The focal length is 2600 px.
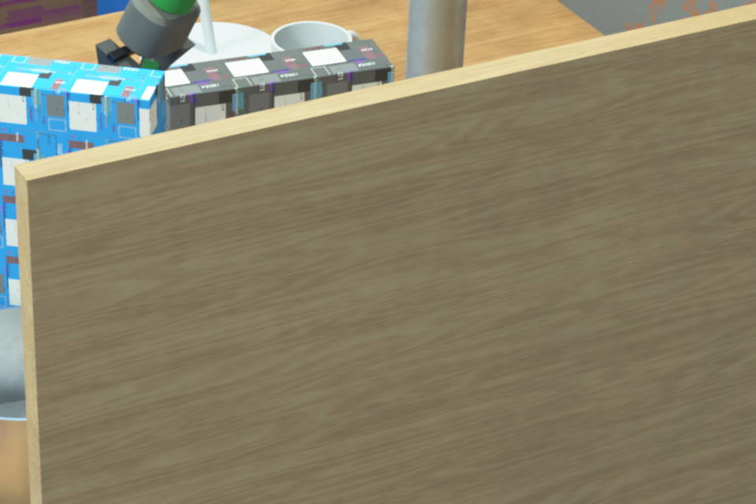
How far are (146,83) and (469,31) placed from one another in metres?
0.83

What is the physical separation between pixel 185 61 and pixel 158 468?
115.8 centimetres

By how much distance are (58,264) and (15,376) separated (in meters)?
0.69

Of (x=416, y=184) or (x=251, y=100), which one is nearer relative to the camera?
(x=416, y=184)

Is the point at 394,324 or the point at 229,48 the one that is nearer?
the point at 394,324

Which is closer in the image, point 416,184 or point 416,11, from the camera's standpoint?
point 416,184

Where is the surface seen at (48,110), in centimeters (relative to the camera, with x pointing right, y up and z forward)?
(-26.2, 11.2, 206.3)

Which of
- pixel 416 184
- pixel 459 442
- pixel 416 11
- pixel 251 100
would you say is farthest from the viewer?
pixel 251 100

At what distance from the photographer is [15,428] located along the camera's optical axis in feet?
6.61

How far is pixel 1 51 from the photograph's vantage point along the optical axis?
2770mm

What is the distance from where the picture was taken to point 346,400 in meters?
1.67

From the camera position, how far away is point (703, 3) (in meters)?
2.66

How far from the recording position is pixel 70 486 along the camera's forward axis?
5.214ft

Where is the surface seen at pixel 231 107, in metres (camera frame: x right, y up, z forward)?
(-0.133, 0.132, 2.373)

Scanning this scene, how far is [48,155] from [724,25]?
0.64 meters

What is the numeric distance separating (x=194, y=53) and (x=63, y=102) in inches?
27.19

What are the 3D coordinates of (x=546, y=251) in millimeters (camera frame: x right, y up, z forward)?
(110, 0, 1688)

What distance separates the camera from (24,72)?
6.815ft

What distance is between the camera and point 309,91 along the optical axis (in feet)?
7.85

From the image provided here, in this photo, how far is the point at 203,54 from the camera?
273.7cm

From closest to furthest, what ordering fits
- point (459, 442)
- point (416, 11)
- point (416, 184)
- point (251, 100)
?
point (416, 184) → point (459, 442) → point (416, 11) → point (251, 100)

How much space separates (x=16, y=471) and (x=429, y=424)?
458 mm

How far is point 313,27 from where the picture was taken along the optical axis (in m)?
2.65
